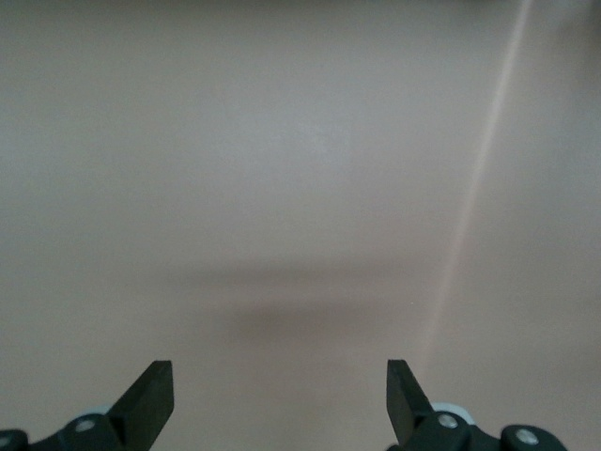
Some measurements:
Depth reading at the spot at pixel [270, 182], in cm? 57.8 cm
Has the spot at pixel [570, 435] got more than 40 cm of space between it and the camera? yes
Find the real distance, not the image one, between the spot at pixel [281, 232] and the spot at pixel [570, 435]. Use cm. 61.8 cm
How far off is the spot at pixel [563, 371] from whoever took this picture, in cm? 62.1 cm
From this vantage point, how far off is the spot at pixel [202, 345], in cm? 60.2 cm
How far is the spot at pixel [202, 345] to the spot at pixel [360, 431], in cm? 30.9 cm
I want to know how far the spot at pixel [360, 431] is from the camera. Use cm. 62.4 cm
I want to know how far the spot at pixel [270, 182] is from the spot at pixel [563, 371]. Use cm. 59.5 cm
